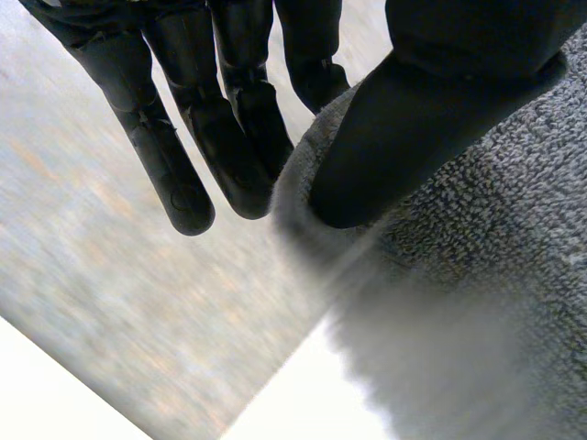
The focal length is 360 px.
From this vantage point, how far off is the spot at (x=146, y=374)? About 658 mm from the camera.
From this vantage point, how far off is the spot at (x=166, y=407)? About 665 mm from the camera.
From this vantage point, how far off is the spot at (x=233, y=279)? About 700 mm from the camera.
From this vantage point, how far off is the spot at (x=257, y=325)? About 708 mm from the camera.
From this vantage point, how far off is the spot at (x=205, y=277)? About 689 mm from the camera.
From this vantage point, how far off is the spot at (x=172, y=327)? About 671 mm from the camera.
